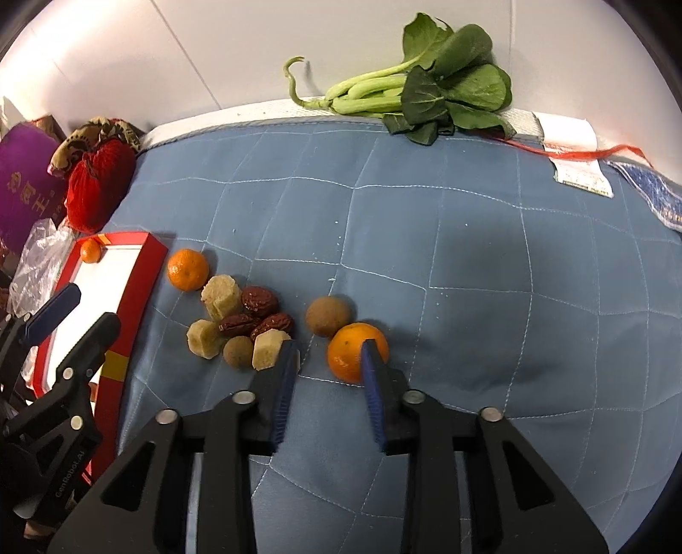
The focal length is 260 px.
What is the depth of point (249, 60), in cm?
23.0
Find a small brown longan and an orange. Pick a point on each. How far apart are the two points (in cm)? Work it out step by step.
Small brown longan: pixel (327, 314), depth ≈ 14.8 cm
Orange: pixel (344, 347), depth ≈ 13.2 cm
Difference in the image plane ≈ 1.7 cm
Depth difference = 14.8 − 13.2 = 1.6 cm
Straight-line distance = √(difference in the image plane² + depth difference²) = √(1.7² + 1.6²) = 2.3 cm
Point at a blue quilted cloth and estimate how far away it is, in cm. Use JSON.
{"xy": [529, 295], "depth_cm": 12.5}
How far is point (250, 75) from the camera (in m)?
0.251
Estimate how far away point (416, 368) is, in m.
0.134
